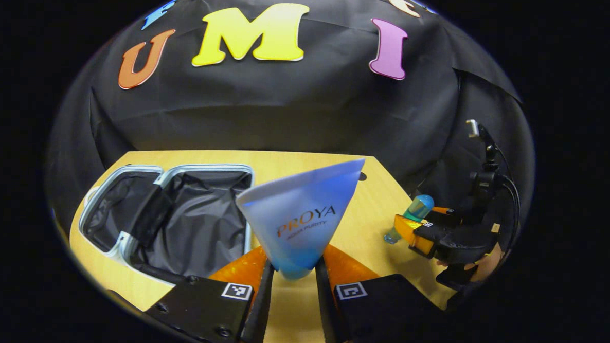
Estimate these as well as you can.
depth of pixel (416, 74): 38.8 cm.
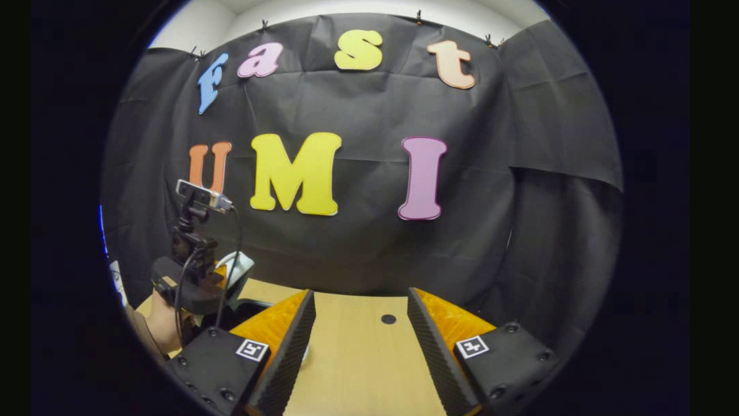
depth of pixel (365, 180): 76.6 cm.
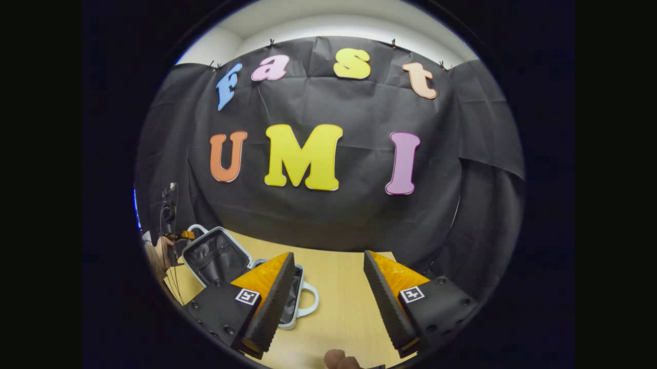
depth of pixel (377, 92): 61.1 cm.
